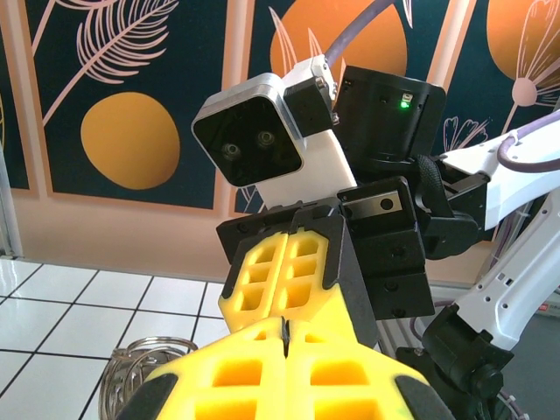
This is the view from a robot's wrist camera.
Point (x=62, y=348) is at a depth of 473 millimeters.
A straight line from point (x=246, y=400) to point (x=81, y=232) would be 750 millimeters long.
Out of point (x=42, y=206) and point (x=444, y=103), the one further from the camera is point (x=42, y=206).
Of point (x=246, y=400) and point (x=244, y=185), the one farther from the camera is point (x=244, y=185).
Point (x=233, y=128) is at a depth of 157 millimeters.
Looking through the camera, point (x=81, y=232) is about 697 millimeters away.
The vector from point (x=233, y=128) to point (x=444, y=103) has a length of 158 millimeters.
